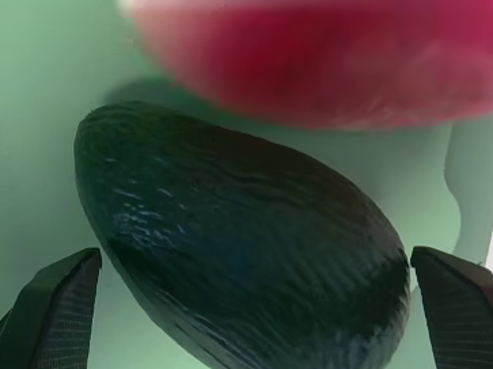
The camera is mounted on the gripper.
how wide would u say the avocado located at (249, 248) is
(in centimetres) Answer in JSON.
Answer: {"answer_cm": 5.2}
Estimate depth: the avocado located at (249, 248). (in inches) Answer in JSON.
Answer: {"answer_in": 4.4}
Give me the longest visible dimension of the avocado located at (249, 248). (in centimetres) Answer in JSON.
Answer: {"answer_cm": 8.0}
